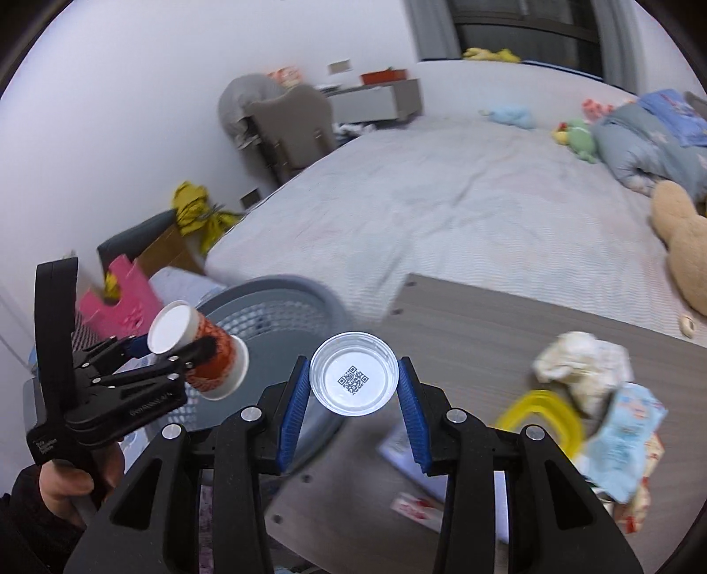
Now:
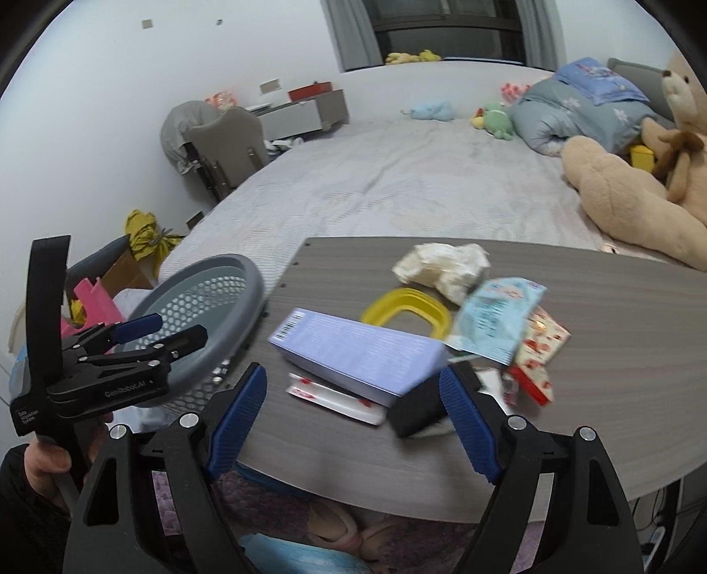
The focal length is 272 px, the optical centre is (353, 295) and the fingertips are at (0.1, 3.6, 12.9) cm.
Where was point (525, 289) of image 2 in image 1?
[651, 411]
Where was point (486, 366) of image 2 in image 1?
[605, 499]
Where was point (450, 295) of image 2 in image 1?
[585, 406]
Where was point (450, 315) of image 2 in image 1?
[579, 428]
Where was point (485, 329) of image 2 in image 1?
[615, 461]
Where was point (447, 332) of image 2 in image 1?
[575, 449]
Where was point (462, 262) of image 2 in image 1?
[605, 366]
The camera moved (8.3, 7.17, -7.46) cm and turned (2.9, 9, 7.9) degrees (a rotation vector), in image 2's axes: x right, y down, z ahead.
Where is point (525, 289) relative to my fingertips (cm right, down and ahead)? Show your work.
Same point in image 1: (651, 411)
Lens distortion: too large to triangulate
Estimated depth ≈ 20.5 cm
Right of the camera ≈ 15.1 cm
Down from the camera ≈ -0.5 cm
Offset = (right, down, depth) - fingertips = (15.1, -0.5, 20.5) - (0.1, 3.6, 12.9) = (15.0, -4.1, 7.6) cm
Between the fingers? no
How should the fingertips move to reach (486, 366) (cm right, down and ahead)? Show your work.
Same point in image 1: (605, 499)
Lens distortion: too large to triangulate
Estimated depth ≈ 18.1 cm
Right of the camera ≈ 9.9 cm
Down from the camera ≈ 5.3 cm
Offset = (right, down, depth) - fingertips = (9.9, 5.3, 18.1) - (0.1, 3.6, 12.9) = (9.8, 1.7, 5.2) cm
Between the fingers? no
